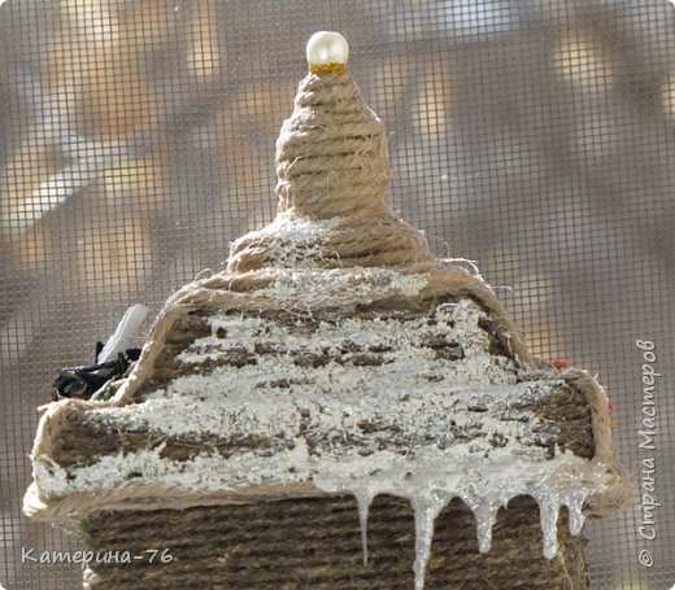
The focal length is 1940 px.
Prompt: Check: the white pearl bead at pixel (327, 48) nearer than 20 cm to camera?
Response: no

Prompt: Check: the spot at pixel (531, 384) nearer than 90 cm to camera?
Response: yes

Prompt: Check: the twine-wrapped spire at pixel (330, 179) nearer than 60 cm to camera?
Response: yes

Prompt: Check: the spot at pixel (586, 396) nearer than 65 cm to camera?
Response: yes

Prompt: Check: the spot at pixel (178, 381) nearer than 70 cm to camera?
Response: yes

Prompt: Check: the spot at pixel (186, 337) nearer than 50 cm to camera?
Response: yes

